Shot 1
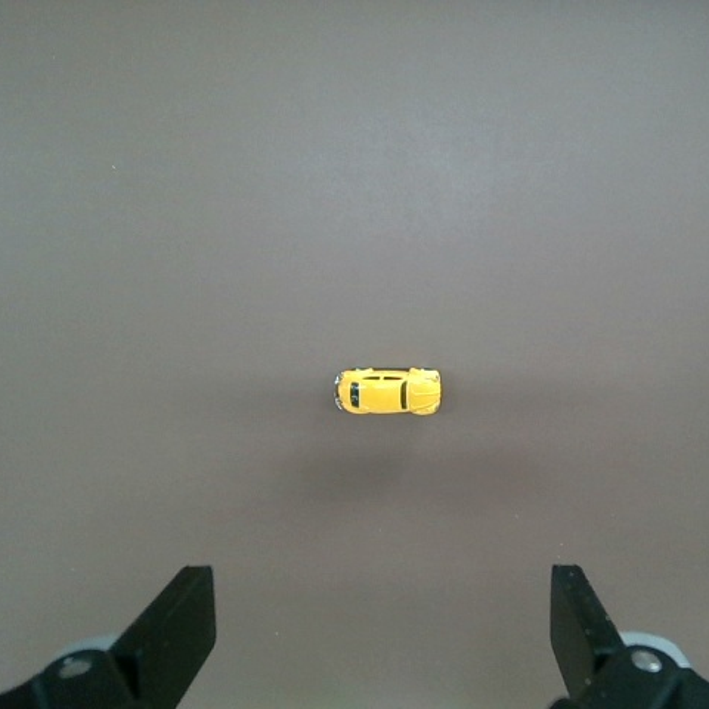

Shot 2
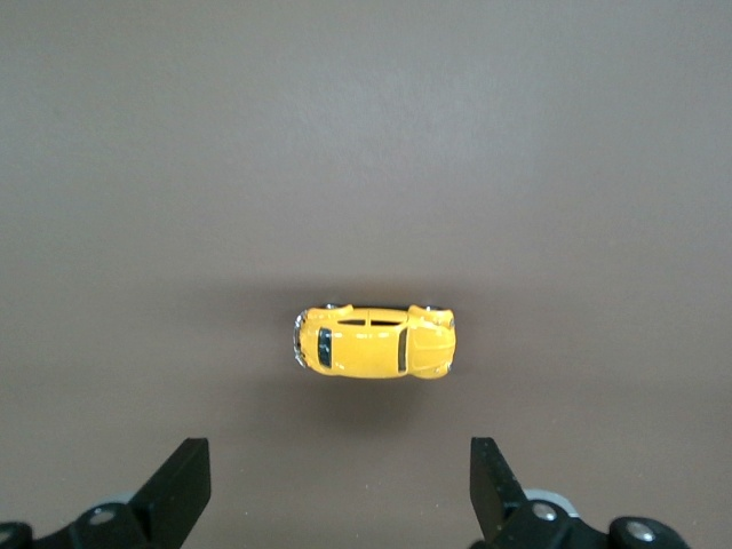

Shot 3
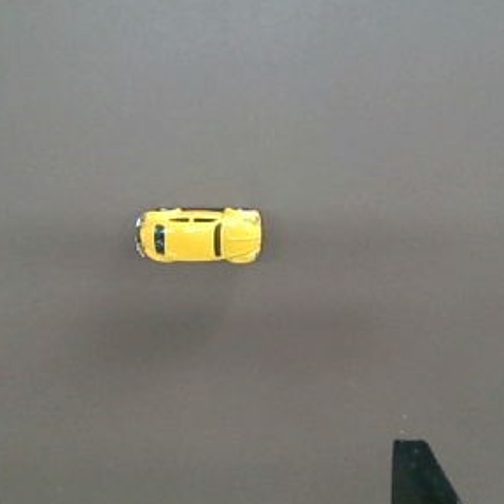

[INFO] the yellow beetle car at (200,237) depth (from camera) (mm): 575
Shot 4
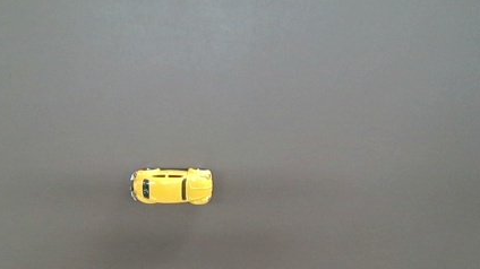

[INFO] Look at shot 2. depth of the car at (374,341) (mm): 280
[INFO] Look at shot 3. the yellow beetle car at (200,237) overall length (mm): 110
